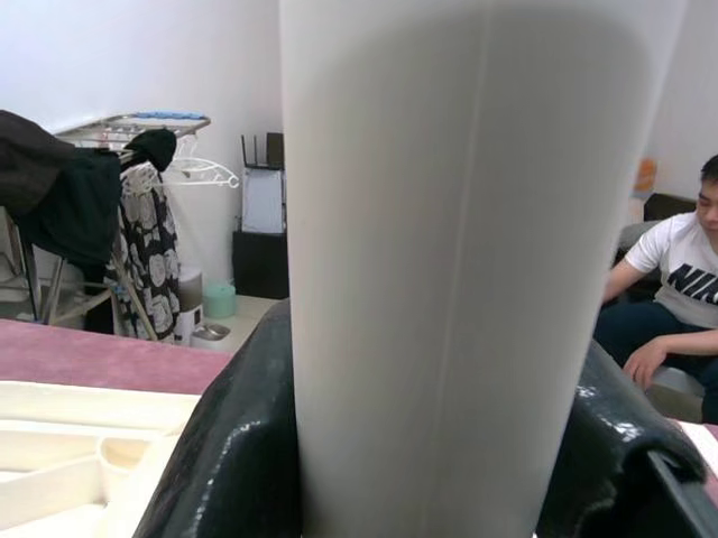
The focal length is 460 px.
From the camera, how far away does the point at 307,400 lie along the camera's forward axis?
0.196 ft

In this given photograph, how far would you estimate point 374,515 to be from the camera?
0.195ft

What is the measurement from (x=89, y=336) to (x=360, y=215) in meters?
0.564

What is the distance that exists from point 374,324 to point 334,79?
34 millimetres

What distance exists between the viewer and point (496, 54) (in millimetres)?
53

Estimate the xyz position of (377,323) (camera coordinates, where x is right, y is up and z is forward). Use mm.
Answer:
(3, -9, 66)

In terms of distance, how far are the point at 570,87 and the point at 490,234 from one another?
0.065 ft

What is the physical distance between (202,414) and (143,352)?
490 mm

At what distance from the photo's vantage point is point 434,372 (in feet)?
0.219

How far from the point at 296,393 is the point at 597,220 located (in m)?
0.047

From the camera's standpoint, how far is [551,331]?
6.8cm

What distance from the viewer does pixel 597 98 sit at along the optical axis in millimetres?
56

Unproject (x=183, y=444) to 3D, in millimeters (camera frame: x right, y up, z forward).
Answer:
(-24, -24, 61)

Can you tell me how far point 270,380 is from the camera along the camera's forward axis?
60 millimetres

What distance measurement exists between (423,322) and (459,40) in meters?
0.036

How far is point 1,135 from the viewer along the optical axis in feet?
2.765

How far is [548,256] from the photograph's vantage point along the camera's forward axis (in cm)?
6.2

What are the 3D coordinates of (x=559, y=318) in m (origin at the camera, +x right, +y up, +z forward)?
(0.030, -0.008, 0.068)
